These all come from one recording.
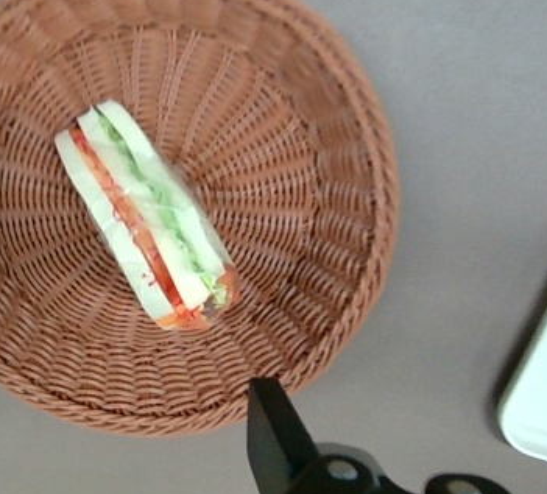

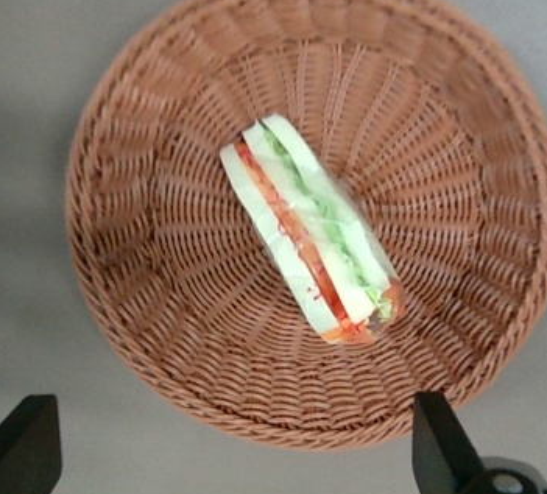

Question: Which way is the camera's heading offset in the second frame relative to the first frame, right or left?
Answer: Left

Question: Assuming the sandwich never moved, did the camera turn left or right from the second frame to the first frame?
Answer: Right

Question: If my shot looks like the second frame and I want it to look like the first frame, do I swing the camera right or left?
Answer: Right

